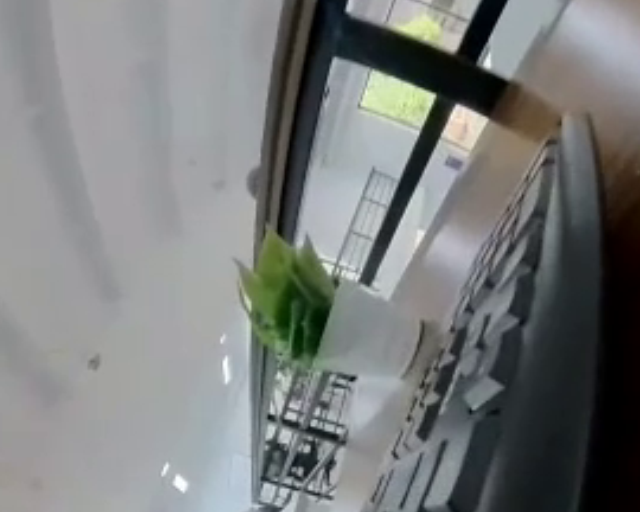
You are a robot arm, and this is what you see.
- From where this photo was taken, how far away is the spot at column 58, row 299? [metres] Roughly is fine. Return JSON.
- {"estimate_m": 3.3}
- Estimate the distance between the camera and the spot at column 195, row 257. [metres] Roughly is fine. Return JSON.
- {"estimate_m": 5.2}
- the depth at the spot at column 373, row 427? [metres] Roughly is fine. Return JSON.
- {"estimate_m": 0.4}
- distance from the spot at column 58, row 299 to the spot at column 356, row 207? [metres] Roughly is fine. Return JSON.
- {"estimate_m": 5.1}
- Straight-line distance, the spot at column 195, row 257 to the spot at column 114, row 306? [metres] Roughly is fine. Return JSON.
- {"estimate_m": 1.4}
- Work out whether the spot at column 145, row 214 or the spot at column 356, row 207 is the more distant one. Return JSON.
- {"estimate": "spot at column 356, row 207"}
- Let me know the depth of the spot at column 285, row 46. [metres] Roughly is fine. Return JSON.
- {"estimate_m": 0.5}
